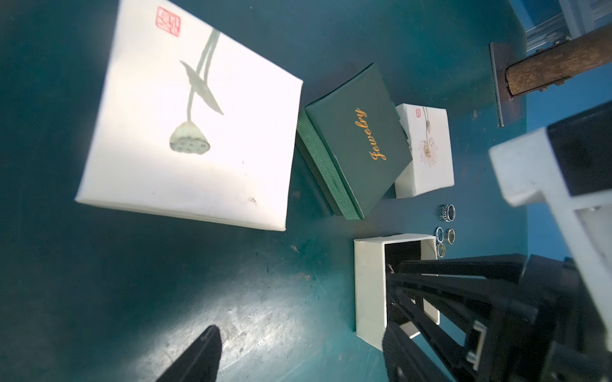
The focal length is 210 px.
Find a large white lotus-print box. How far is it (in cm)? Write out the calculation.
Pixel: (198, 132)
Opposite edges: (179, 217), (206, 23)
Apparent size = √((206 - 179)² + (217 - 23)²) = 196 px
Real size ≈ 8.6 cm
Depth = focal length · real size / apparent size = 210 · 8.6 / 196 = 9.2 cm
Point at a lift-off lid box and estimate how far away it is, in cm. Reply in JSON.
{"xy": [368, 281], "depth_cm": 18.4}
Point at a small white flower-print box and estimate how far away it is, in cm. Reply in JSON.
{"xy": [427, 155], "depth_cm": 22.5}
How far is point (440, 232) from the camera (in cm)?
28.1
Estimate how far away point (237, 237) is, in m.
0.142
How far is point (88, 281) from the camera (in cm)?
10.4
